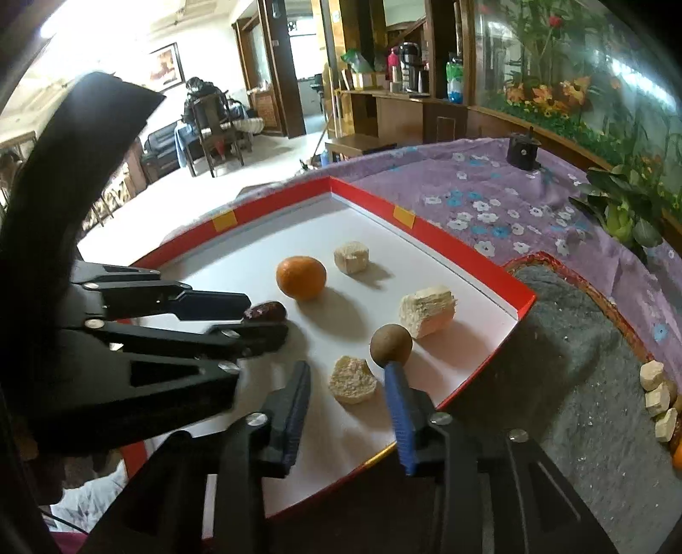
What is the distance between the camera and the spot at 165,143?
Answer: 281.8 centimetres
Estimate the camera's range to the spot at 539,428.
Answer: 11.4 centimetres
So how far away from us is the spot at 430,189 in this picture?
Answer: 30.7 centimetres
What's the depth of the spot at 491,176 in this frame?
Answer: 33.4 centimetres
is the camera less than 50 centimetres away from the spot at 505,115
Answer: no
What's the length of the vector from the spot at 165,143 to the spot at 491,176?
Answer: 452.1 centimetres
